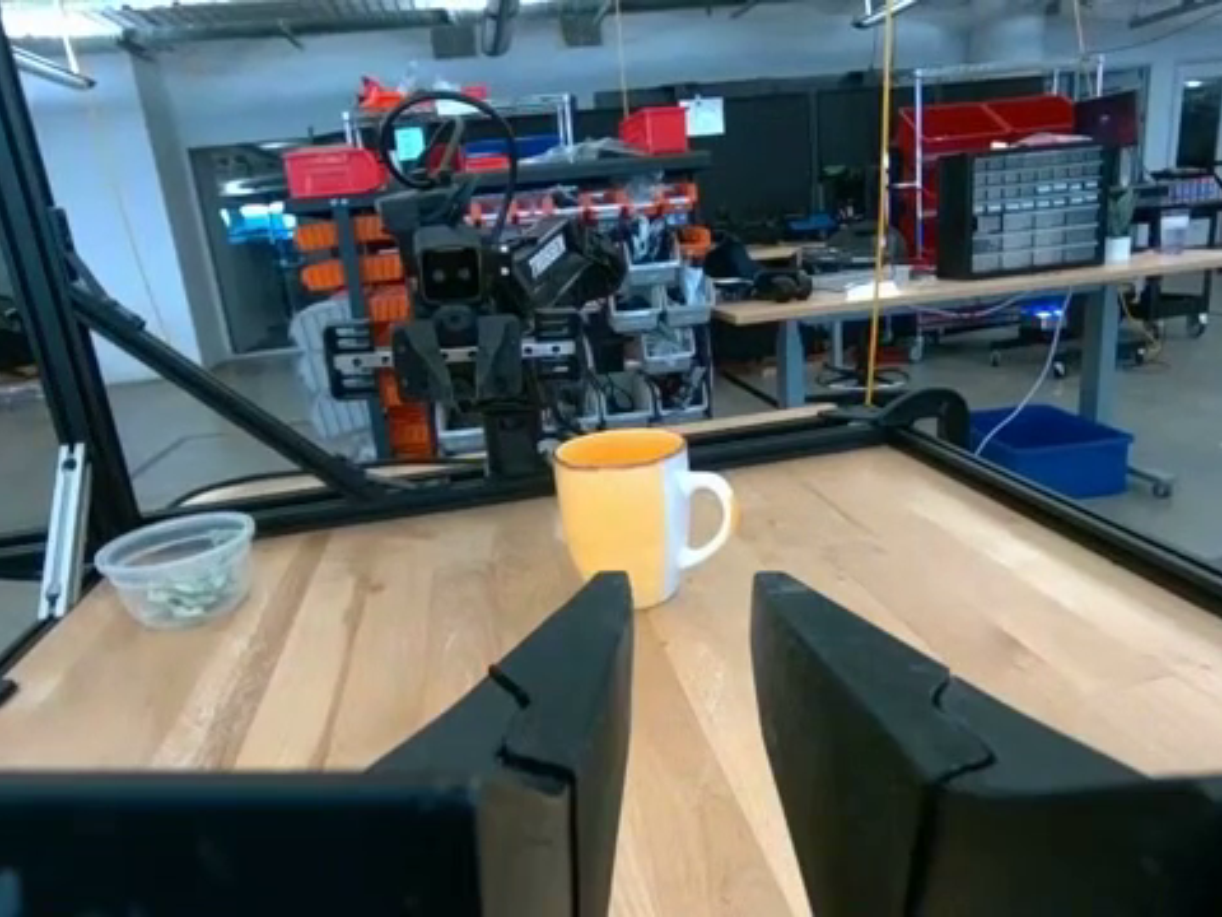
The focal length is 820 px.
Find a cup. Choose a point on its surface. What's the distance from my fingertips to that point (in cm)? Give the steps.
Where the fingertips would meet: at (688, 605), depth ≈ 10.9 cm
Cup: at (630, 485), depth ≈ 49.6 cm
Ahead = object depth - fingertip depth = 49.6 - 10.9 = 38.7 cm
Right of the fingertips ≈ 0.2 cm
Down from the fingertips ≈ -0.6 cm
Distance = sqrt(ahead^2 + right^2 + down^2) = sqrt(38.7^2 + 0.2^2 + (-0.6)^2) = 38.7 cm
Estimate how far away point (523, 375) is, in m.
0.647
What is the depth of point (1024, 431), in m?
2.959
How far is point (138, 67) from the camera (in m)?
4.921
